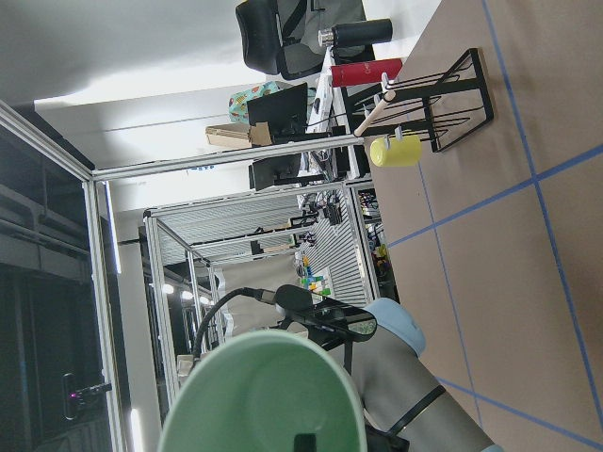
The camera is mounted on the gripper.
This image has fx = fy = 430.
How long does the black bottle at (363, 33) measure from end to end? 23.1 centimeters.
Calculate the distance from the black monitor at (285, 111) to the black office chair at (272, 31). 46.7 centimeters.
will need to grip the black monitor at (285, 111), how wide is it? 31.1 centimeters.
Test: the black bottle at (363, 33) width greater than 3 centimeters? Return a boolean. True
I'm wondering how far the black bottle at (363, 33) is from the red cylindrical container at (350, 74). 16.1 centimeters.
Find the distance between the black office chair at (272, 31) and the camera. 239.1 centimeters.
